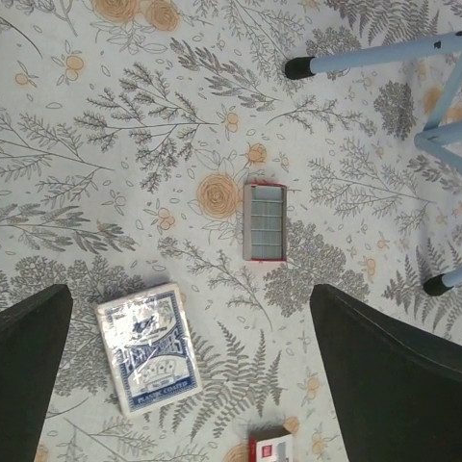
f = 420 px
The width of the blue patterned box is 0.06 m.
